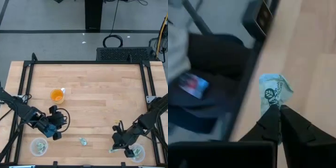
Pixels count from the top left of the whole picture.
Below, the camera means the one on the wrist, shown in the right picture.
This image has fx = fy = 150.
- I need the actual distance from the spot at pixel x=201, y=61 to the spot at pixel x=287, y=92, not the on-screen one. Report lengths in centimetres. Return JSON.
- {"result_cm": 58.9}
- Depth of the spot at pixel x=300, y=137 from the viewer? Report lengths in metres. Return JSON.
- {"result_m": 0.060}
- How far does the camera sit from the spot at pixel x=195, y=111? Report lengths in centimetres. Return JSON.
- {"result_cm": 57.4}
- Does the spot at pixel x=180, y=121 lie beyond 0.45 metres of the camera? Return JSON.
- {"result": true}
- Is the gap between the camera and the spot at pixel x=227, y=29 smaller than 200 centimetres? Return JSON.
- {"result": true}
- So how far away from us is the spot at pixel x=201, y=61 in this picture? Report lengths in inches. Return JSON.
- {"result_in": 25.9}
